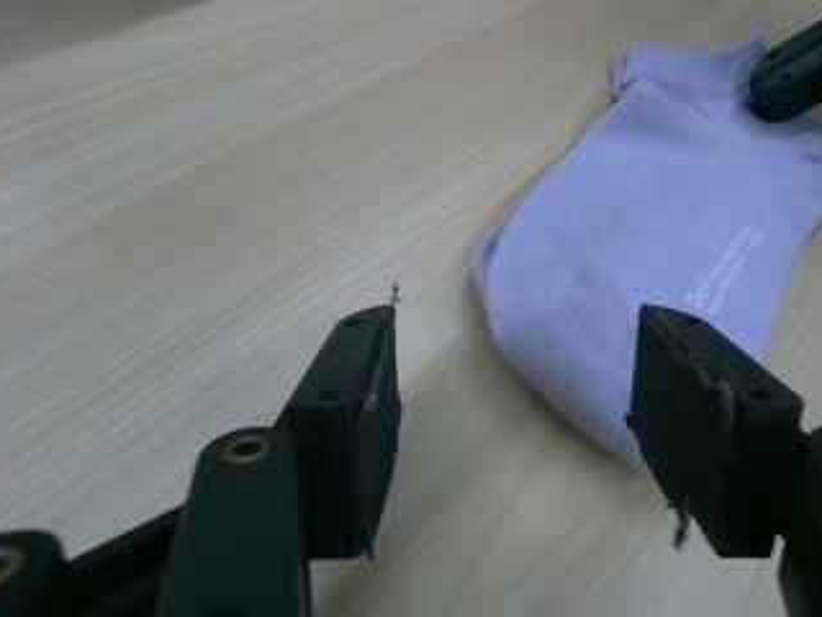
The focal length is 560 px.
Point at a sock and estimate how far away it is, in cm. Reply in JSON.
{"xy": [671, 214], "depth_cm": 17.7}
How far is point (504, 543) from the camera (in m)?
0.12
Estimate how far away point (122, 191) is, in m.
0.14
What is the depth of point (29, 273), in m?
0.12
